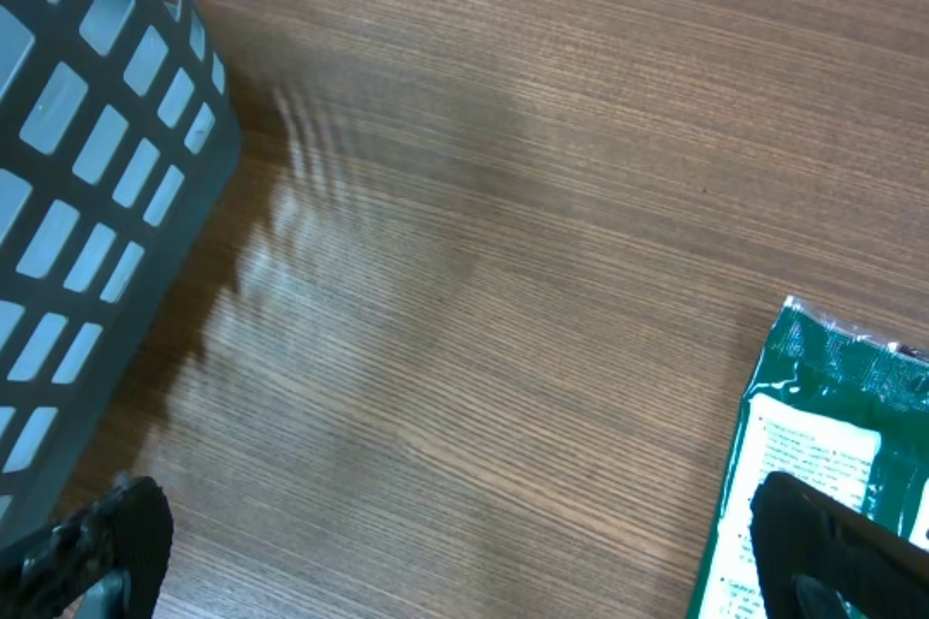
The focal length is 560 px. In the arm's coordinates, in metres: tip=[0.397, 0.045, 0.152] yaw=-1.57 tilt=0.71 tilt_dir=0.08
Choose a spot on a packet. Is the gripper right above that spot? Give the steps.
Packet: pixel (871, 418)
Where the gripper would land: (483, 475)
Gap right in the image ≈ 0.165 m
Gap up in the image ≈ 0.025 m
Image right, in the arm's axes = (cos(yaw), sin(yaw)) = (cos(-1.57), sin(-1.57)) = (0.001, -1.000)
Image up, in the arm's axes = (-sin(yaw), cos(yaw)) = (1.000, 0.001)
Move = gap right × image right + gap up × image up = 0.165 × (0.001, -1.000) + 0.025 × (1.000, 0.001) = (0.025, -0.165) m
Target = tip + move = (0.397, 0.045) + (0.025, -0.165) = (0.422, -0.120) m
Length of the move = √(0.025² + (-0.165)²) = 0.167 m
Lined up (within 0.02 m)? 0.167 ≥ 0.02, so no
